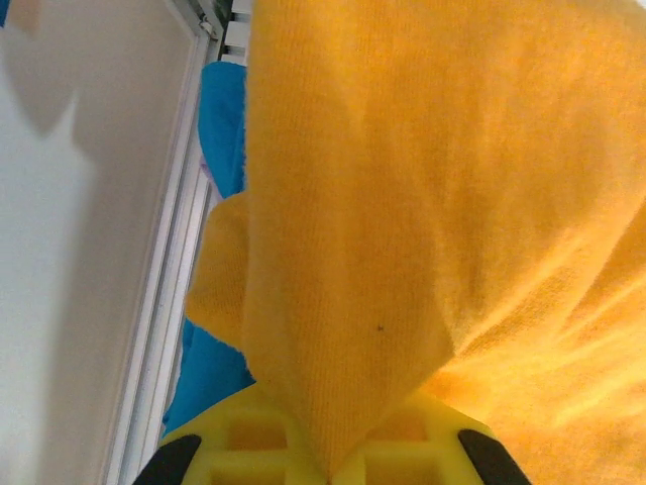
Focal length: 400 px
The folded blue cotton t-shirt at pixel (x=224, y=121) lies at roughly 171 millimetres from the camera.
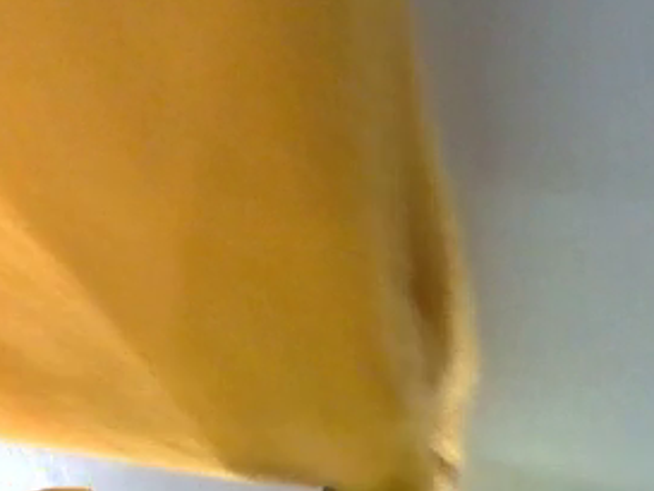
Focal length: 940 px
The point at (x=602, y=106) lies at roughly 63 millimetres from the camera.
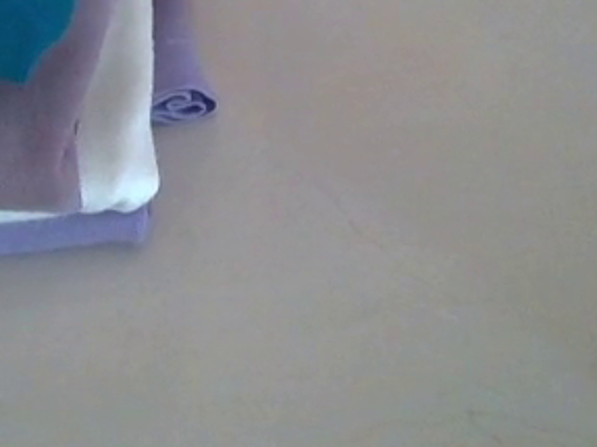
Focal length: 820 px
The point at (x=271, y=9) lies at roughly 224 millimetres from the camera.
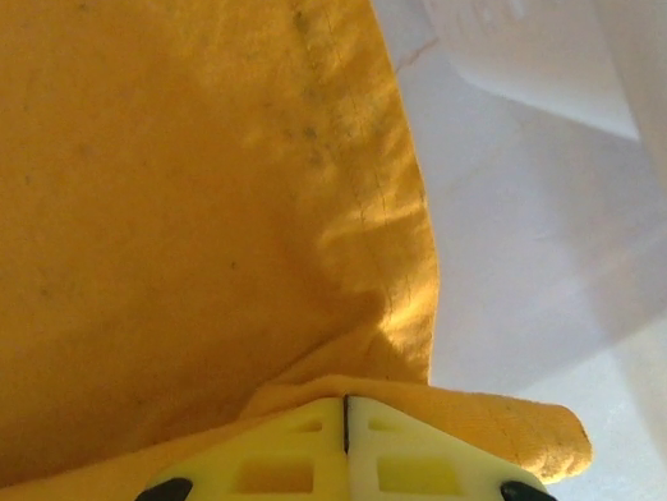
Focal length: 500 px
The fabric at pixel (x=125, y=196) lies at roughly 118 millimetres from the camera.
